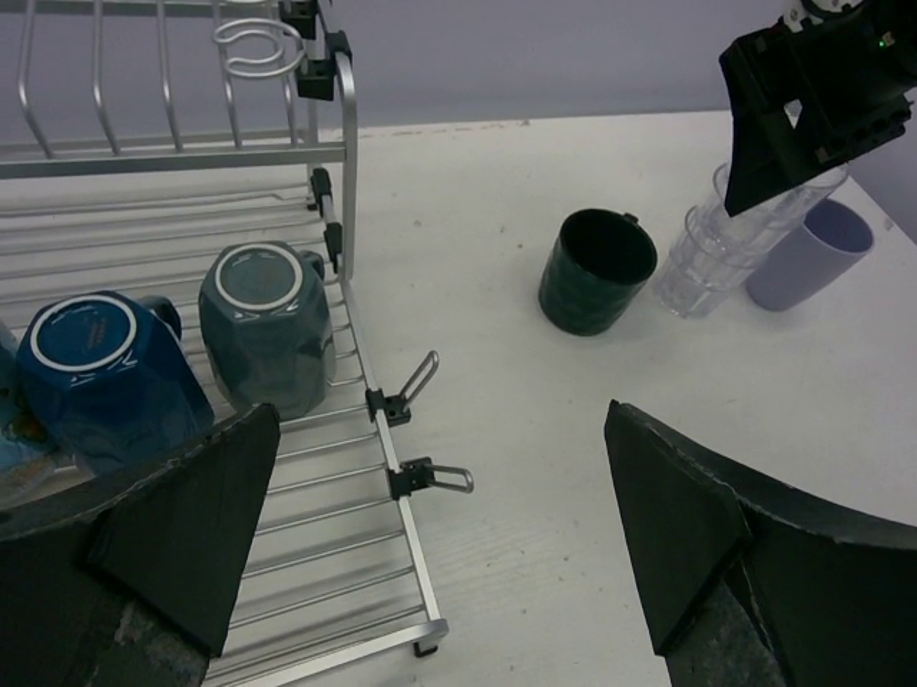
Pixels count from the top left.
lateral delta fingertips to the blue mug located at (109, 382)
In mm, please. 165 millimetres left
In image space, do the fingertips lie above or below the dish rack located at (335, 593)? above
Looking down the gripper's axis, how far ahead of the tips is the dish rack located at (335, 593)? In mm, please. about 44 millimetres
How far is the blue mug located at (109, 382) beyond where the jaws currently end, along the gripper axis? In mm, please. about 87 millimetres
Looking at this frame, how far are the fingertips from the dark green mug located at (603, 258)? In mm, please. about 428 millimetres
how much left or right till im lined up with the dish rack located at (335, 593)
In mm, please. 78 millimetres left
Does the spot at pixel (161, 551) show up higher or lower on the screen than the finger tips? lower
